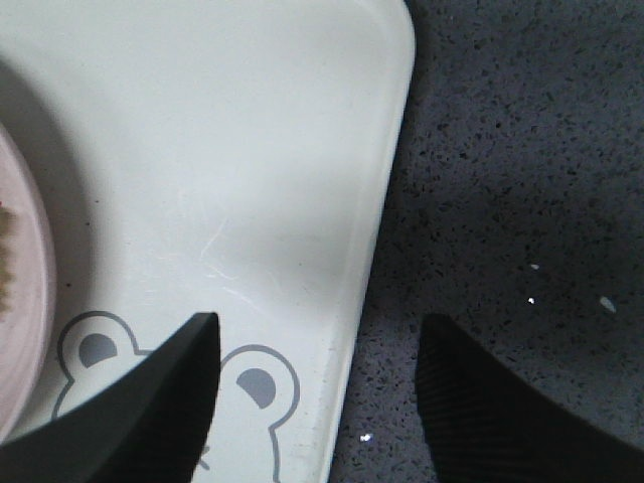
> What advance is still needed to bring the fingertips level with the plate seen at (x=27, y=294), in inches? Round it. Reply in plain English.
Ignoring sideways offset, the plate seen at (x=27, y=294) is ahead of the fingertips along the tool axis by 3 in.
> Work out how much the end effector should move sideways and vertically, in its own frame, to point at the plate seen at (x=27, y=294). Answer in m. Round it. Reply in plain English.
Aligning the claw with the plate seen at (x=27, y=294) in gripper coordinates takes 0.12 m left and 0.03 m down.
